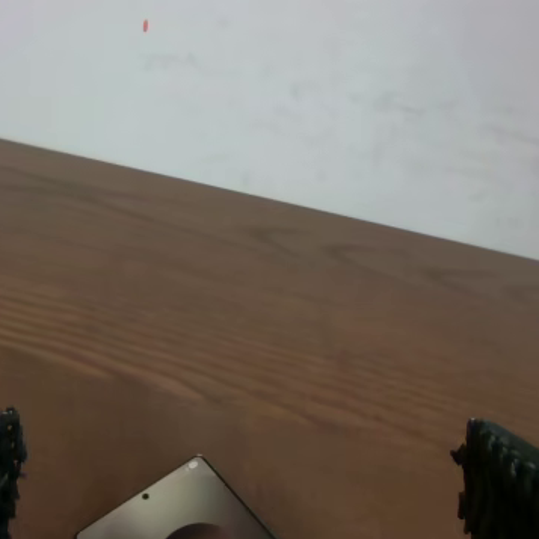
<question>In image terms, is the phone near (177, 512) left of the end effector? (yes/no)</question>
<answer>Yes</answer>
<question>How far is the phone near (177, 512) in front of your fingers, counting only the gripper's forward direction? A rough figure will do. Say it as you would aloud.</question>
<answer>Nine centimetres</answer>
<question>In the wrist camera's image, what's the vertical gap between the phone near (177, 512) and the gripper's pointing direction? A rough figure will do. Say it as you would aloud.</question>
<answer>Fourteen centimetres down</answer>
